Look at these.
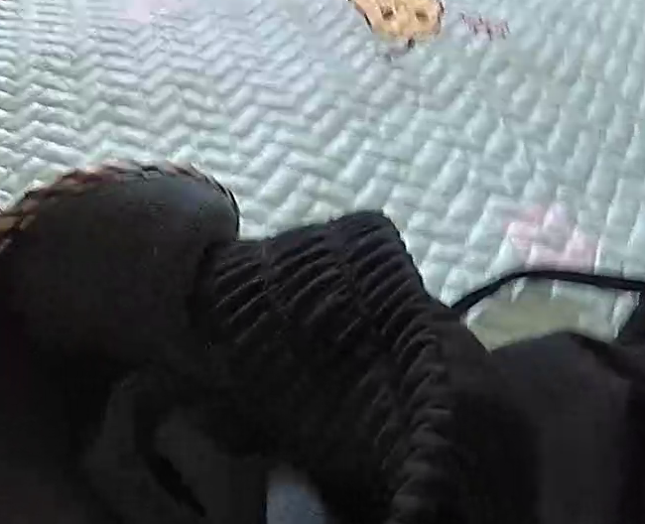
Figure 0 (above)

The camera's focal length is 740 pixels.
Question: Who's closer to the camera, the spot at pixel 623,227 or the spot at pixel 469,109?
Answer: the spot at pixel 623,227

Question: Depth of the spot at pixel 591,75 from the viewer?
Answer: about 48.7 centimeters

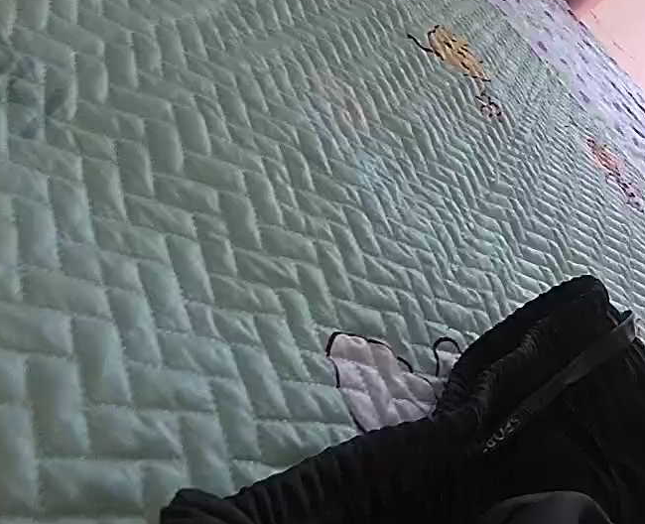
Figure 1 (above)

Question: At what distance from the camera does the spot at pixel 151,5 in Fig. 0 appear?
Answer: about 55.1 centimeters

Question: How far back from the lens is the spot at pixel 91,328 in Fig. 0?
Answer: about 21.8 centimeters

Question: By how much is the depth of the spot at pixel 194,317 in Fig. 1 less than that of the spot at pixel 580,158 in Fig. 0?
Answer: 16.9 centimeters

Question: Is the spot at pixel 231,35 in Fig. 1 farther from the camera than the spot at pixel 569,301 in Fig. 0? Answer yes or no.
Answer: yes

